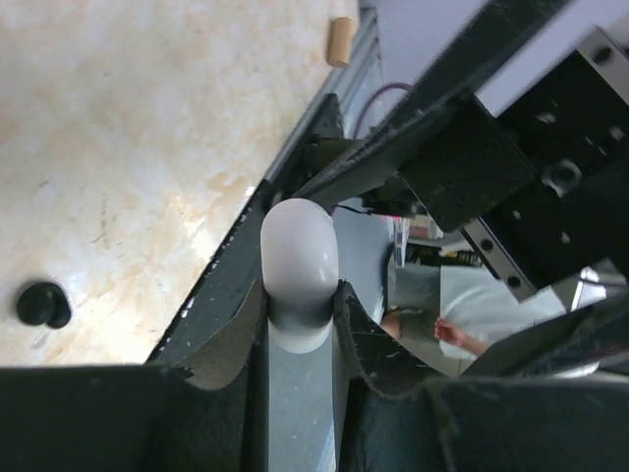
Is the surface at x=407, y=156 nearer the camera than the surface at x=180, y=160, or is it the reverse?
(A) the surface at x=180, y=160 (B) the surface at x=407, y=156
=> B
In this image, which is closer: the surface at x=581, y=225 or the surface at x=81, y=208?
(A) the surface at x=81, y=208 (B) the surface at x=581, y=225
=> B
What is the depth value of the surface at x=232, y=354?
(A) 0.040 m (B) 0.083 m
=> B
what's the real distance the surface at x=581, y=225 to the surface at x=356, y=182
(A) 0.087 m (B) 0.188 m
=> A
Give the depth of the surface at x=554, y=153 relative to the camera.
(A) 0.266 m (B) 0.073 m (C) 0.173 m (D) 0.112 m
=> C
How much distance separates the camera from the surface at x=356, y=182?
(A) 0.173 m (B) 0.087 m (C) 0.044 m (D) 0.022 m
=> A
Straight-line distance, the surface at x=407, y=156 to the surface at x=554, y=153?
(A) 0.024 m (B) 0.038 m (C) 0.058 m (D) 0.016 m
=> C
